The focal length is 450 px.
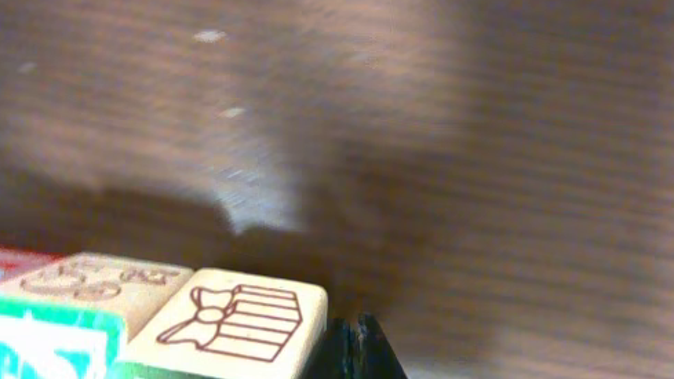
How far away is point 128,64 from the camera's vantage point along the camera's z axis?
0.10 meters

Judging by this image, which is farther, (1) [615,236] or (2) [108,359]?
(1) [615,236]

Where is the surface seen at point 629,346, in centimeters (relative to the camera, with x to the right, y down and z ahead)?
(6.5, 3.5, 9.8)

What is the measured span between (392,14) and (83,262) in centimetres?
8.8

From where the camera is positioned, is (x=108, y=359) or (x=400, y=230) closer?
(x=108, y=359)

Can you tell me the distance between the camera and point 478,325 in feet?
0.33

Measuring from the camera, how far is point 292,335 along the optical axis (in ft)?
0.26

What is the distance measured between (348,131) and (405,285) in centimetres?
3.7

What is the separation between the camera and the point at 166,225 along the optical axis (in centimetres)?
10.5

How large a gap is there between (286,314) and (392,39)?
0.203ft

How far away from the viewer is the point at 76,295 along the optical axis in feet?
0.27

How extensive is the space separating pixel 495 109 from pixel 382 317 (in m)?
0.05

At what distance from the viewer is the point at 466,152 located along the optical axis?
0.10 meters

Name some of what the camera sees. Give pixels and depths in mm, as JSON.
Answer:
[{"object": "gift-print block", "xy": [229, 319], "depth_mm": 83}]

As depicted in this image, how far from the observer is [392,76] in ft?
0.32

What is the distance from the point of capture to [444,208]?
9.9cm

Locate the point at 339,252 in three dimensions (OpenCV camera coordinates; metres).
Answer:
(0.001, 0.014, 0.102)

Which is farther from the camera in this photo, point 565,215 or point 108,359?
point 565,215
